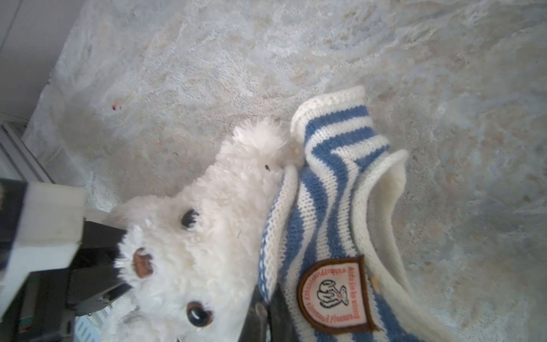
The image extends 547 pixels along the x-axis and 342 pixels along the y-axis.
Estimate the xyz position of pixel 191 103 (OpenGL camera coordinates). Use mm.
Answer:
(-106, 109, -278)

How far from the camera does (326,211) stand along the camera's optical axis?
10.4cm

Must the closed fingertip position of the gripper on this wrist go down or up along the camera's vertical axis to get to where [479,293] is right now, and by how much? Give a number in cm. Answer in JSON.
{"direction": "down", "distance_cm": 4.0}

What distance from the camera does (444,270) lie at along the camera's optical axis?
0.180 m

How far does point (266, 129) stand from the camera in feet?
0.457

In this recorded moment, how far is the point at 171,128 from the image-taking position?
0.286 meters

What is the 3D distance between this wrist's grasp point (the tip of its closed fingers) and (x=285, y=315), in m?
0.026

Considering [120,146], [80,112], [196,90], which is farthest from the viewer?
[80,112]

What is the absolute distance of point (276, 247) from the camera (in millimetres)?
88

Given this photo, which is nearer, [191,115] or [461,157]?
[461,157]

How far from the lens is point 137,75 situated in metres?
0.314

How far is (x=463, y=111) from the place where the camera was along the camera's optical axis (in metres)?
0.183

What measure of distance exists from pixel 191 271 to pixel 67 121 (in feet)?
1.422

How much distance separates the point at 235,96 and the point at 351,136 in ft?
0.614

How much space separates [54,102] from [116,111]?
0.572 ft

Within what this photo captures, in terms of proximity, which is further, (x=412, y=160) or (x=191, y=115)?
(x=191, y=115)

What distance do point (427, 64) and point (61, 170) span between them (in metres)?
0.572

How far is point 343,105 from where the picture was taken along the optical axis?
125 millimetres

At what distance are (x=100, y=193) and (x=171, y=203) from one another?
0.273 meters

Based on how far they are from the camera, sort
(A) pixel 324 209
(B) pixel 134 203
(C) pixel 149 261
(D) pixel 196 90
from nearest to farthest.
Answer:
(A) pixel 324 209 → (C) pixel 149 261 → (B) pixel 134 203 → (D) pixel 196 90

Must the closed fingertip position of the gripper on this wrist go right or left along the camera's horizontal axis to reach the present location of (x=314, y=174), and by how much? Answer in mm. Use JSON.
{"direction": "right", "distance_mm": 29}

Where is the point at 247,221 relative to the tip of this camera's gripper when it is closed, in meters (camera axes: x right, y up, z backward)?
(-0.009, 0.029, -0.024)

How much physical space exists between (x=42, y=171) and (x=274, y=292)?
527 mm

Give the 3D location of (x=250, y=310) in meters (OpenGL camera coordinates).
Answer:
(-0.005, -0.045, -0.074)

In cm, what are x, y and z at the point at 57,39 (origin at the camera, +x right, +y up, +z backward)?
(-44.4, 29.6, -41.6)

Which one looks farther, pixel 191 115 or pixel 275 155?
pixel 191 115

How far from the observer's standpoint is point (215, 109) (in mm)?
265
